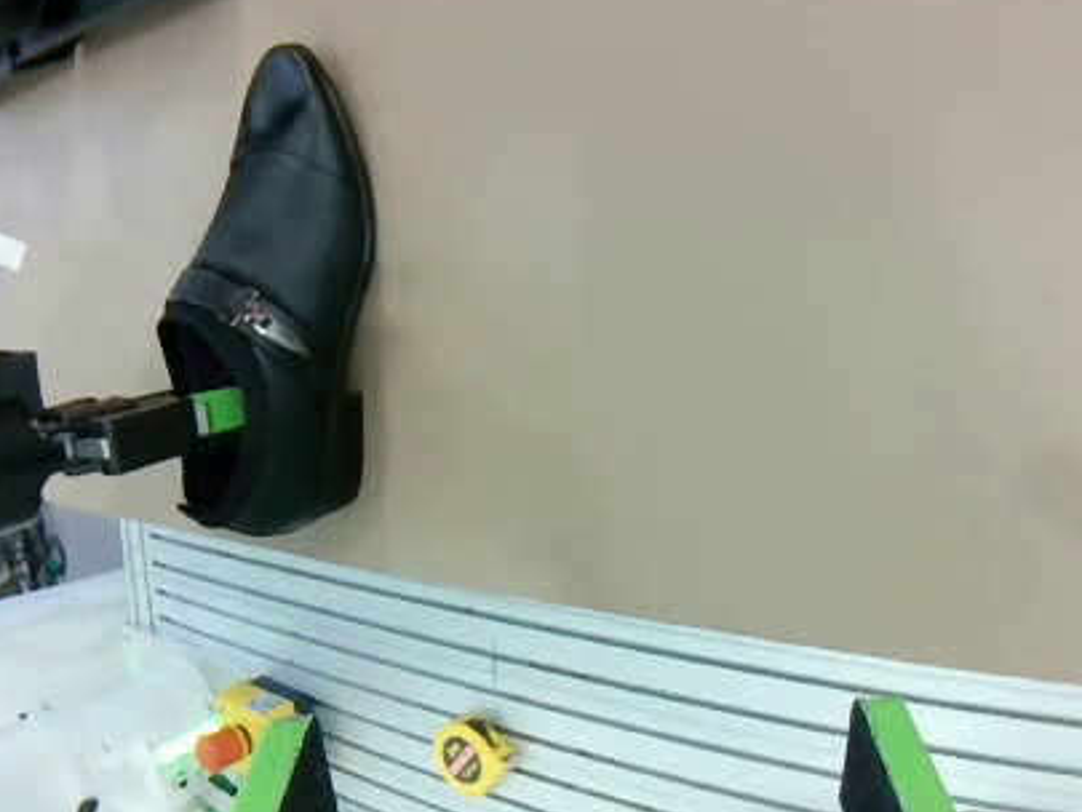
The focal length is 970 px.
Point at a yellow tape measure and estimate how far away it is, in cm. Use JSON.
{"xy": [474, 754], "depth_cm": 70.3}
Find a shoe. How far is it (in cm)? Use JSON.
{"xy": [260, 319], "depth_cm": 48.1}
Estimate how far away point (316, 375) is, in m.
0.50
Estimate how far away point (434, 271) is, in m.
0.50
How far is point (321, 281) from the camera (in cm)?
50.0
